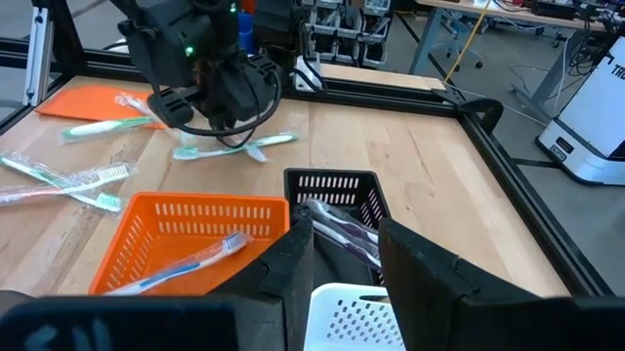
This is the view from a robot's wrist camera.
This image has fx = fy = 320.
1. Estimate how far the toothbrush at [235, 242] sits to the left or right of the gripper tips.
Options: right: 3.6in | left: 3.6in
left: 3.6in
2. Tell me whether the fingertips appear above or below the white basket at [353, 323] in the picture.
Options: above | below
above
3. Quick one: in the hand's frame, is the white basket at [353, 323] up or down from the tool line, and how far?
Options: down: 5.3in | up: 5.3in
down: 5.3in
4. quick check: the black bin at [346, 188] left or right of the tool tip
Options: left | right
right
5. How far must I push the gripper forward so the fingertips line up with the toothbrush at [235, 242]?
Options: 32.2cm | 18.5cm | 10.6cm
18.5cm
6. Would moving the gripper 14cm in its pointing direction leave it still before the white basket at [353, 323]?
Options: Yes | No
No
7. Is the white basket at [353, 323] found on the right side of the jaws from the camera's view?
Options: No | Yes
Yes
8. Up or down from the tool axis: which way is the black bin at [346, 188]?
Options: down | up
down
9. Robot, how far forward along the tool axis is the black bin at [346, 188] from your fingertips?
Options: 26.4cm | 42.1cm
26.4cm
